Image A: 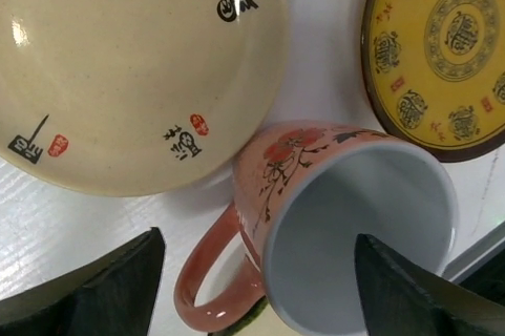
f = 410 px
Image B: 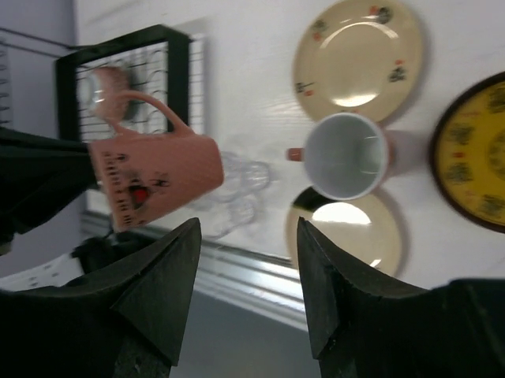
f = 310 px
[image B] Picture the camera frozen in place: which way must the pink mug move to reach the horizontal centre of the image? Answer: right
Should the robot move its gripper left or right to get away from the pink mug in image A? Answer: left
